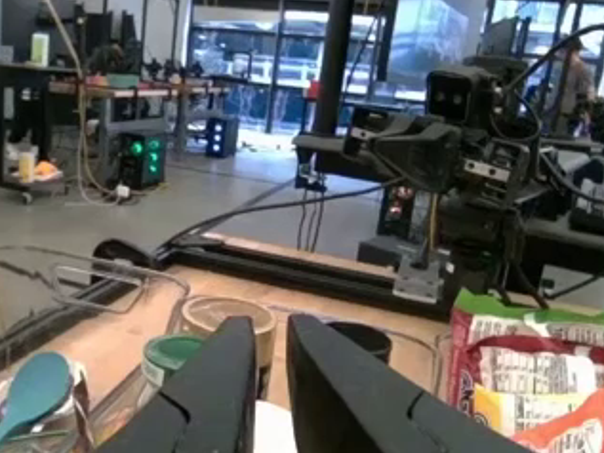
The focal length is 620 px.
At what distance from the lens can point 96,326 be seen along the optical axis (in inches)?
23.15

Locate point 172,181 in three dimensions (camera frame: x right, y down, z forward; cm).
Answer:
(-112.6, -38.5, 521.2)

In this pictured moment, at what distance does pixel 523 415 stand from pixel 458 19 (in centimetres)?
122.3

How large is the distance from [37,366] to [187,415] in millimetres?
395

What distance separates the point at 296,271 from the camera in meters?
0.796

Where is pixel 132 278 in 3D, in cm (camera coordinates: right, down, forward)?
(-19.7, 6.1, 69.2)

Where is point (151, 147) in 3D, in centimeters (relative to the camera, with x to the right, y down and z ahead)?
(-124.7, -65.1, 495.7)

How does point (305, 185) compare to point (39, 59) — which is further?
point (39, 59)

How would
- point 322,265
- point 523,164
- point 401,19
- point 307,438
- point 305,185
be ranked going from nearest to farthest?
1. point 307,438
2. point 523,164
3. point 322,265
4. point 401,19
5. point 305,185

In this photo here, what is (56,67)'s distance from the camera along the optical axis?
4.087 m

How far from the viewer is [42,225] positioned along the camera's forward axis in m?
3.616

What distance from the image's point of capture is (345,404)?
75 millimetres

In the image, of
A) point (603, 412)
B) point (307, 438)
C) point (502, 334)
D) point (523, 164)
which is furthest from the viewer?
point (523, 164)

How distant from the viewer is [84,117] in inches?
173.74

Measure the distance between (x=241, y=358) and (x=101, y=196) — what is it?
463.4 centimetres

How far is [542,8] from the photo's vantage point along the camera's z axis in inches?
218.44

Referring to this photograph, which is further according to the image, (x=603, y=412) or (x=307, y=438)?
(x=603, y=412)

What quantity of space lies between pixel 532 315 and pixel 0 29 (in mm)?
4421

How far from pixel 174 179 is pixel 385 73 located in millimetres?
4397

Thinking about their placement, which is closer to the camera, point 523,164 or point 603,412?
point 603,412

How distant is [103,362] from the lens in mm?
518

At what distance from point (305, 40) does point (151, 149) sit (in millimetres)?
1711

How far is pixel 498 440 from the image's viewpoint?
0.218ft
